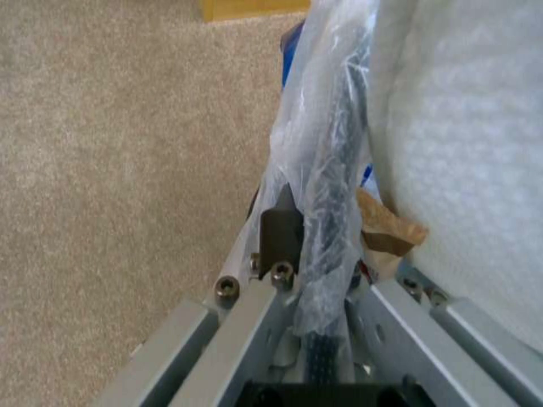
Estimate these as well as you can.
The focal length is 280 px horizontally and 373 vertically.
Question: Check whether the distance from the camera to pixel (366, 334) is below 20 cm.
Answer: yes

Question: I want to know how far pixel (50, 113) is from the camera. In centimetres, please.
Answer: Around 43.5 cm.

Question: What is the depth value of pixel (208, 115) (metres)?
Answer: It's roughly 0.513 m from the lens.

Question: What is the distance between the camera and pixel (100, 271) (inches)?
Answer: It's 15.6 in away.

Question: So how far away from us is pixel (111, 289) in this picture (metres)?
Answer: Maybe 0.396 m.

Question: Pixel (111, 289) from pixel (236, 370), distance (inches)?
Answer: ~15.8 in

